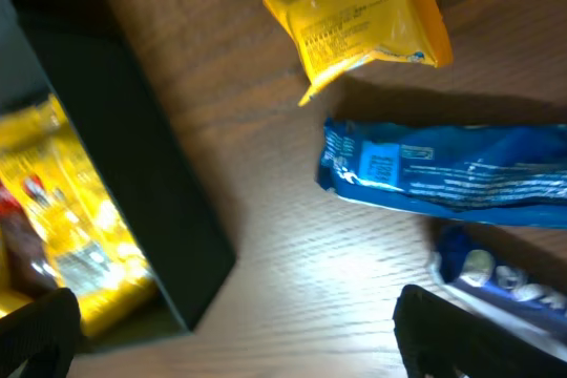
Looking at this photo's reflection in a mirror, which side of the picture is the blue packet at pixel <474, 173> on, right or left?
left
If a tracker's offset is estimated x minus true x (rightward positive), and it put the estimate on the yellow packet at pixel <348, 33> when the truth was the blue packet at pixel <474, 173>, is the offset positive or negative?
negative
